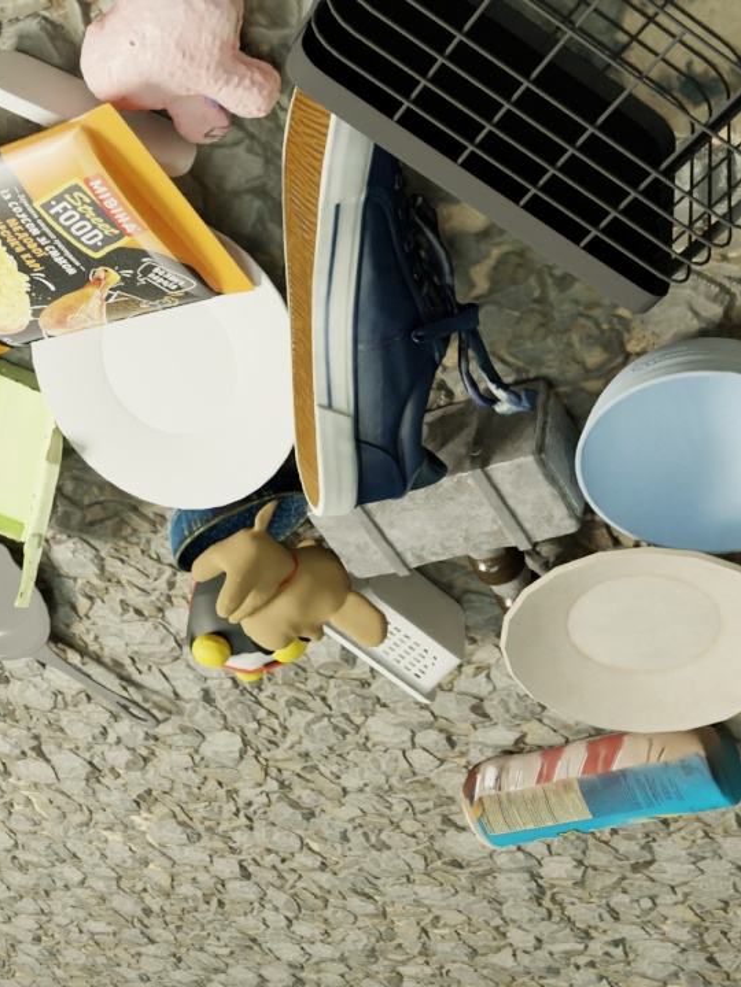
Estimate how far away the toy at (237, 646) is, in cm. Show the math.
Opposite edges: (194, 584), (295, 661)
Actual size ≈ 10.2 cm
Apparent size = √((295 - 194)² + (661 - 584)²) = 127 px
Focal length ≈ 1260 px
Depth = focal length · actual size / apparent size = 1260 · 10.2 / 127 = 101.2 cm
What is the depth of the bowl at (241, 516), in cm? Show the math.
Opposite edges: (171, 552), (303, 492)
Actual size ≈ 10.7 cm
Apparent size = √((303 - 171)² + (552 - 492)²) = 145 px
Depth = focal length · actual size / apparent size = 1260 · 10.7 / 145 = 93.0 cm
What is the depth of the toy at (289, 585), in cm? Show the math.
Opposite edges: (264, 503), (378, 646)
Actual size ≈ 13.2 cm
Apparent size = √((378 - 264)² + (646 - 503)²) = 183 px
Depth = focal length · actual size / apparent size = 1260 · 13.2 / 183 = 90.9 cm
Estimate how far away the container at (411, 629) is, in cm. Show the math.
Opposite edges: (352, 579), (463, 658)
Actual size ≈ 10.6 cm
Apparent size = √((463 - 352)² + (658 - 579)²) = 136 px
Depth = focal length · actual size / apparent size = 1260 · 10.6 / 136 = 98.2 cm
